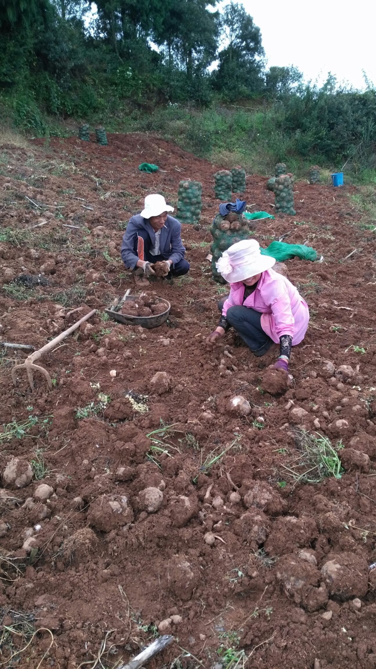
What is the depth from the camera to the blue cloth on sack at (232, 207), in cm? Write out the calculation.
Opposite edges: (218, 208), (246, 205)
Real size across the view ≈ 29.9 cm
Apparent size = sqrt((246 - 218)^2 + (208 - 205)^2) = 28 px
Focal length ≈ 430 px
Distance = focal length * real size / apparent size = 430 * 29.9 / 28 = 459.2 cm
